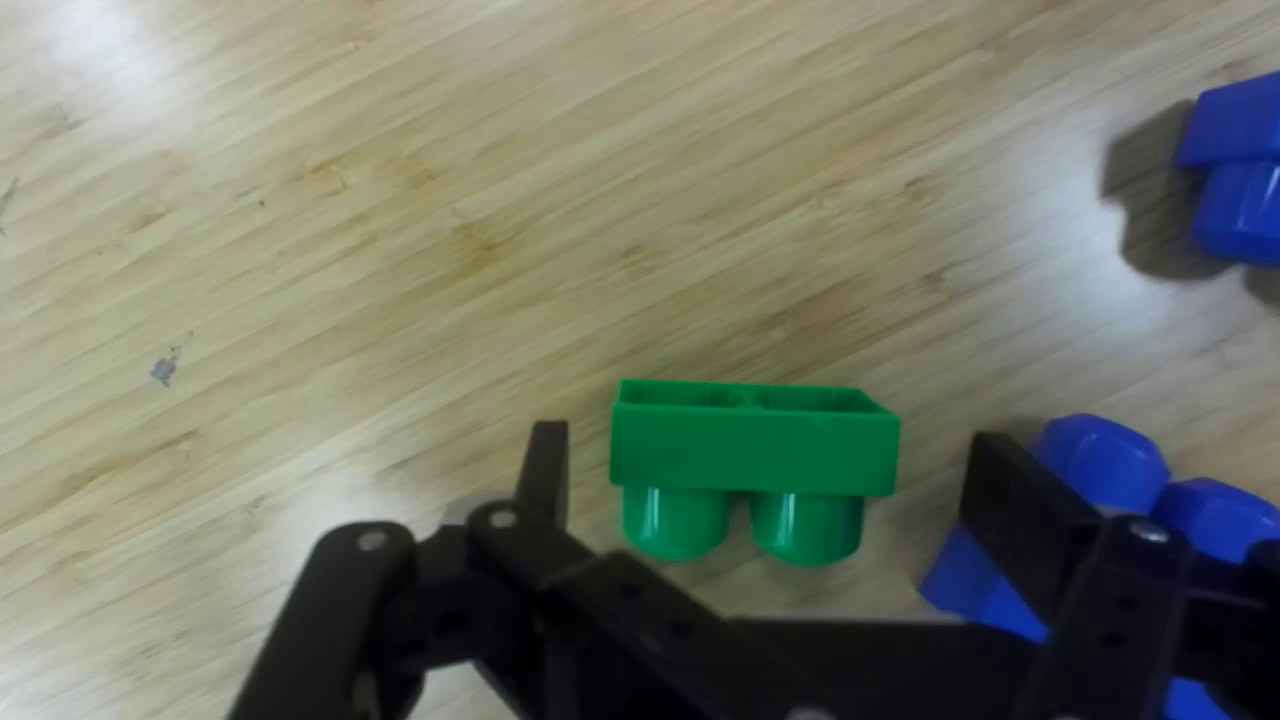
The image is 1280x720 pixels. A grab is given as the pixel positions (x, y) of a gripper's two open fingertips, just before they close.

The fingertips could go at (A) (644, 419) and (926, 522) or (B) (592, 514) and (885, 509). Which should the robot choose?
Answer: B

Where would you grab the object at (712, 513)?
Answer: [[729, 586], [737, 354]]

